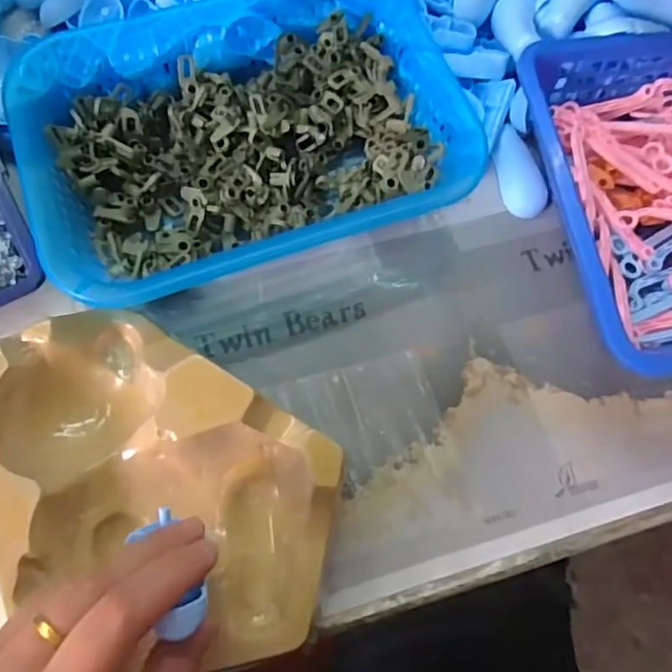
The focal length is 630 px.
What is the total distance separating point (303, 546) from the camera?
1.016 ft

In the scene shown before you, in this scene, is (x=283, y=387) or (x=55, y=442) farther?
(x=283, y=387)

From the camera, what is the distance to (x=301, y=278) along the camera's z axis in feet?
1.27

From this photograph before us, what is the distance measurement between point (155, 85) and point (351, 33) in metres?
0.14

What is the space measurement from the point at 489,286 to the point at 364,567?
181mm

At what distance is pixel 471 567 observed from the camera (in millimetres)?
346

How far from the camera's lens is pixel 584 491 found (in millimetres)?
362

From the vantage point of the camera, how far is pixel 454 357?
1.242ft

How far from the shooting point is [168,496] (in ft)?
1.07

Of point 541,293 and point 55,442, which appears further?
point 541,293

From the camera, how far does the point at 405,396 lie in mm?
371

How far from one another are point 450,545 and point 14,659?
0.22m

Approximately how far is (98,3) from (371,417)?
323 mm

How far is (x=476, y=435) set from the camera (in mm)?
367

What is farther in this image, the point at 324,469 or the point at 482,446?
the point at 482,446

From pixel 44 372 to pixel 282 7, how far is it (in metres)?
0.27

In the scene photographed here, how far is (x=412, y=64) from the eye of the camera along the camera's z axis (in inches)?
15.50

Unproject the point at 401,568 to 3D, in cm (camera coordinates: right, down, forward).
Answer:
(3.4, 12.1, 34.4)

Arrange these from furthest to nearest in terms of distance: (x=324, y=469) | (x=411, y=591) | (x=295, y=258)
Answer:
(x=295, y=258) → (x=411, y=591) → (x=324, y=469)

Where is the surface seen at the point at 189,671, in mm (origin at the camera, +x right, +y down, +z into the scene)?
(-55, 123, 242)

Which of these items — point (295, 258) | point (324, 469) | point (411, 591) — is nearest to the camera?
point (324, 469)

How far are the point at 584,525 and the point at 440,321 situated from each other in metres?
0.13

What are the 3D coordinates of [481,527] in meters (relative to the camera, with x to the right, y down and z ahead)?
(0.078, 0.102, 0.352)
